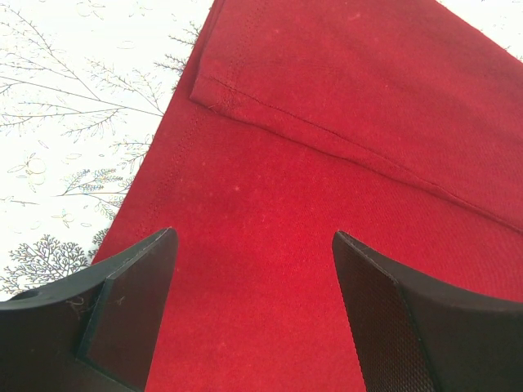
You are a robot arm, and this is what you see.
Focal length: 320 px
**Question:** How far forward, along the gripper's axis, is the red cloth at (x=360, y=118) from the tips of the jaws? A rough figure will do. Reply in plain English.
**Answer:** Depth-wise, along the approach, the red cloth at (x=360, y=118) lies in front of the fingers by 11 cm.

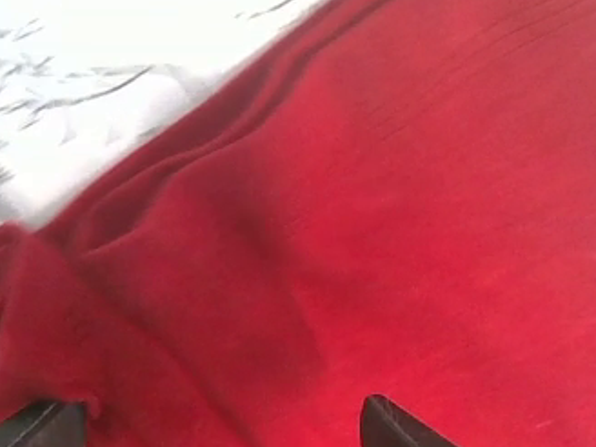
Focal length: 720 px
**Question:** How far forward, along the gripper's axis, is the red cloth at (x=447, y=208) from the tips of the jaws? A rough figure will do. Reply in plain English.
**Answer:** Depth-wise, along the approach, the red cloth at (x=447, y=208) lies in front of the fingers by 4 cm.

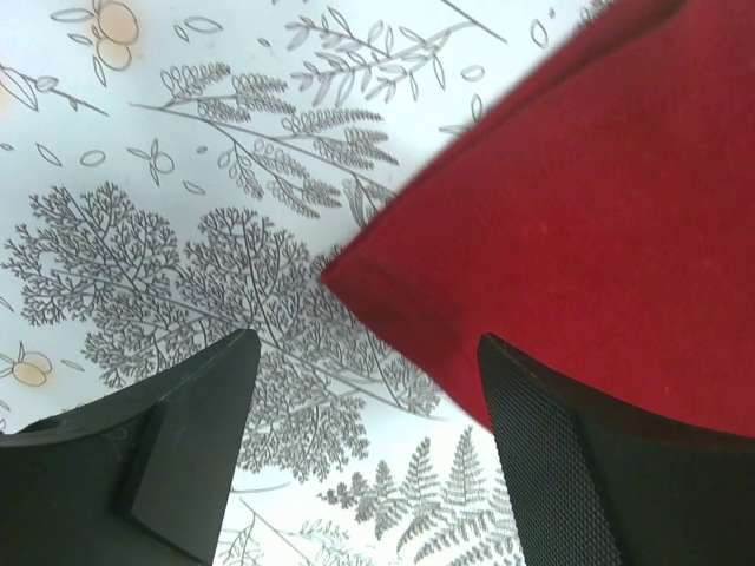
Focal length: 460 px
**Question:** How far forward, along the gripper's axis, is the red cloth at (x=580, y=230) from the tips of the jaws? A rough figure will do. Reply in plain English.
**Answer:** Depth-wise, along the approach, the red cloth at (x=580, y=230) lies in front of the fingers by 3 cm.

